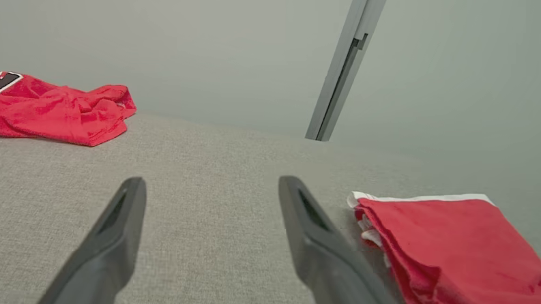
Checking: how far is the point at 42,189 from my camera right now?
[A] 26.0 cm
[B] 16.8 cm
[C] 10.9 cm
A
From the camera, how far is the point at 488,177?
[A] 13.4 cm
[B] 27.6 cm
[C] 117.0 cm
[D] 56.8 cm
D
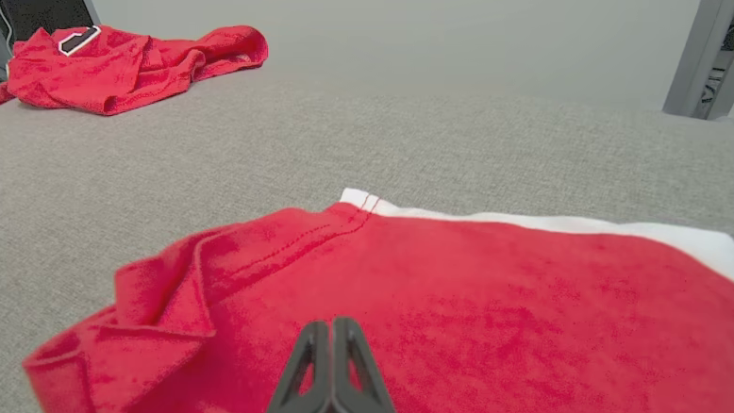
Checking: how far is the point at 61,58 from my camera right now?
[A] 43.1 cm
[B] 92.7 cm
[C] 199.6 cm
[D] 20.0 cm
A
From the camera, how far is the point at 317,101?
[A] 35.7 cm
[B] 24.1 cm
A
